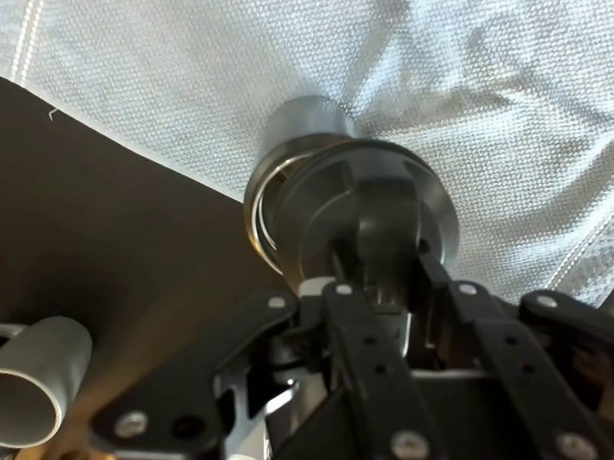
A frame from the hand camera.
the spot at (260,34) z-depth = 39.6 centimetres
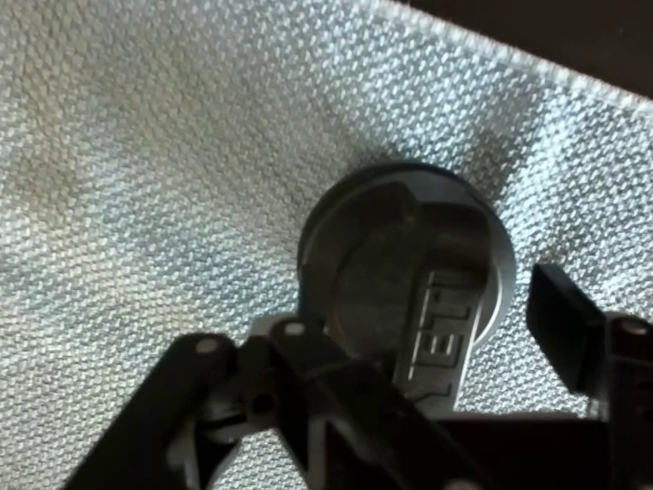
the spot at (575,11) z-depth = 20.7 centimetres
